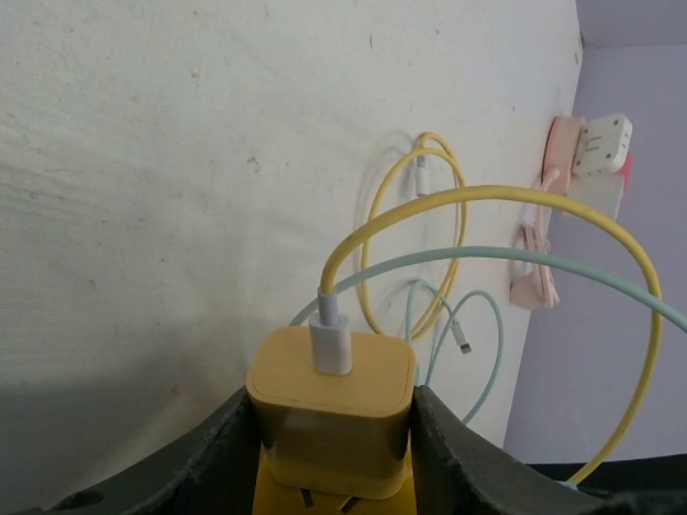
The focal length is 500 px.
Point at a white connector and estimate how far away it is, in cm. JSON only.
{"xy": [603, 147], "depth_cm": 53.3}
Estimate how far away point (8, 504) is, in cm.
11.4
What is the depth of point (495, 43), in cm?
34.7
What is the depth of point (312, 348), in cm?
12.1
